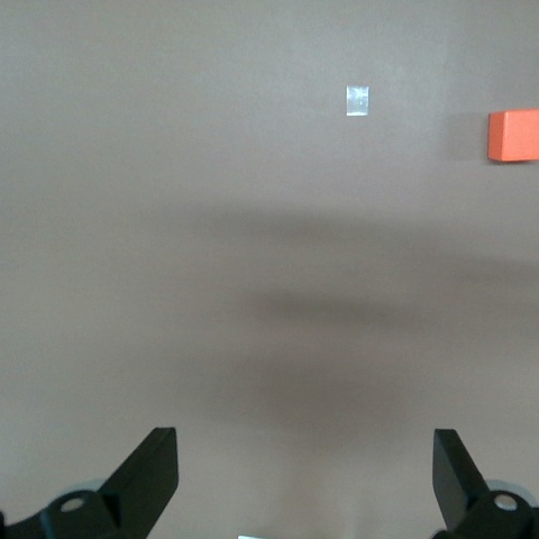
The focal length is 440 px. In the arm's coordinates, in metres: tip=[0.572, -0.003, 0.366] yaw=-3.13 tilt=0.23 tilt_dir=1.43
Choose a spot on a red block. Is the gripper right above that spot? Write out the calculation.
Red block: at (521, 134)
Going straight down, the gripper lands at: (335, 227)
Offset right in the image ≈ 0.193 m
Offset up in the image ≈ 0.105 m
Image right, in the arm's axes = (cos(yaw), sin(yaw)) = (cos(-3.13), sin(-3.13)) = (-1.000, -0.012)
Image up, in the arm's axes = (-sin(yaw), cos(yaw)) = (0.012, -1.000)
Move = offset right × image right + offset up × image up = 0.193 × (-1.000, -0.012) + 0.105 × (0.012, -1.000) = (-0.192, -0.107) m
New position = tip + move = (0.572, -0.003) + (-0.192, -0.107) = (0.380, -0.110) m
Length of the move = √((-0.192)² + (-0.107)²) = 0.220 m
Lined up (within 0.02 m)? 0.220 ≥ 0.02, so no
